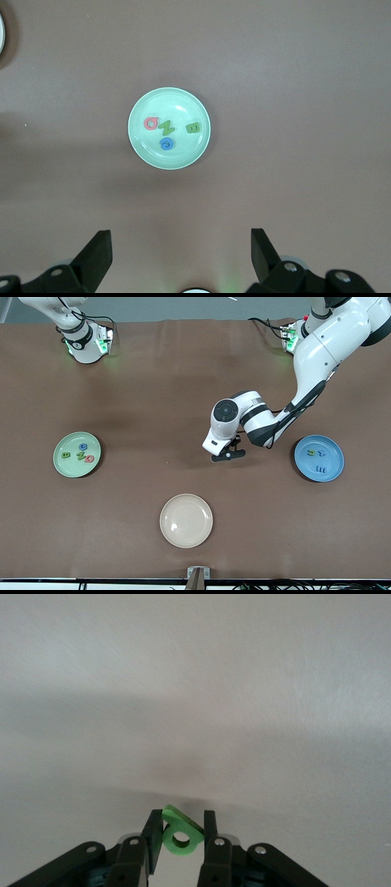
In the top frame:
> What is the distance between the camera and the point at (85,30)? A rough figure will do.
55 centimetres.
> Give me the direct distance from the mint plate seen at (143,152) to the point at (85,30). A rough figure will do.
32 centimetres.
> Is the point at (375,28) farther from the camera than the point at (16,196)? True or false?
False.
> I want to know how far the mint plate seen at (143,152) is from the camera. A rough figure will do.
58 centimetres.
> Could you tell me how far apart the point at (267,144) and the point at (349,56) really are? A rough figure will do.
28 centimetres.
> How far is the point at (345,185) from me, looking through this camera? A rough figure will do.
61 centimetres.
